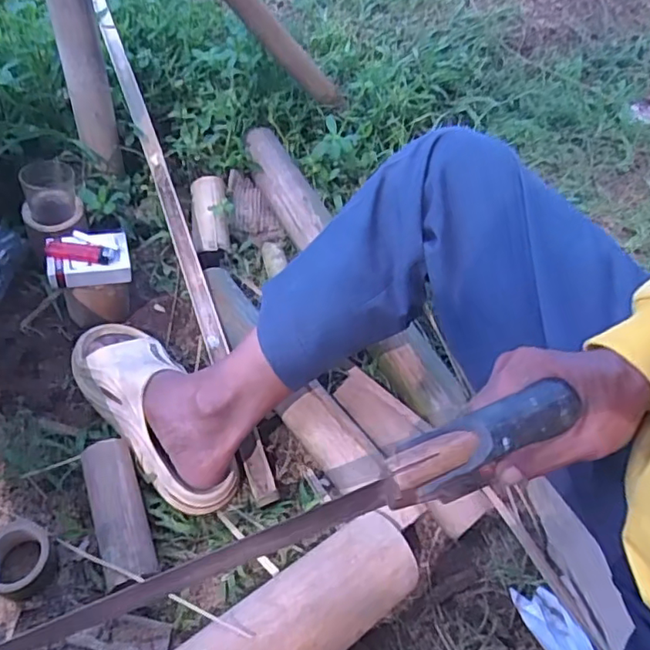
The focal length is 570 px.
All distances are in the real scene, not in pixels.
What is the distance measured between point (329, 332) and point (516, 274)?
18.0 centimetres

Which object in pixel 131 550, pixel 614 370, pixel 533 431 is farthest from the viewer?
pixel 131 550

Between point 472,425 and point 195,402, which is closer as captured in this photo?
point 472,425

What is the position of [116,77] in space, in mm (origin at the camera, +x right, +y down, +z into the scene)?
(-340, -405, 889)

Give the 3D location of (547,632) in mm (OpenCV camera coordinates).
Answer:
(230, 320, 629)

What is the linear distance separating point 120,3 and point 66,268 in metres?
0.552

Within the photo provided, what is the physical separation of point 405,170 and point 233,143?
435 millimetres

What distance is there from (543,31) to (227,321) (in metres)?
1.072

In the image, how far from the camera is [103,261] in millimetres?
680

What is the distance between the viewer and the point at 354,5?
120.2 centimetres

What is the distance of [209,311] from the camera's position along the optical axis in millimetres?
738

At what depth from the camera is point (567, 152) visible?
113.4 cm

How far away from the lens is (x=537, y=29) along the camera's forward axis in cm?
129.4

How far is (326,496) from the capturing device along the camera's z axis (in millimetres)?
659

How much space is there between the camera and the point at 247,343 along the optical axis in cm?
60.4

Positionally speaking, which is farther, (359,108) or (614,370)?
(359,108)

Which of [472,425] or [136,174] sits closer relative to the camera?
[472,425]

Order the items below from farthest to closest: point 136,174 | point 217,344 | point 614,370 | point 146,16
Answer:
1. point 146,16
2. point 136,174
3. point 217,344
4. point 614,370

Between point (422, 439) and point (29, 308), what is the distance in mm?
625

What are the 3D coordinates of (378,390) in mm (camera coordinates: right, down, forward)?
(64, 80, 713)

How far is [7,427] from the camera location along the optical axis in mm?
655

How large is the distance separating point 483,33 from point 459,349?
0.959 meters

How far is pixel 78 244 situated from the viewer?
2.219 feet
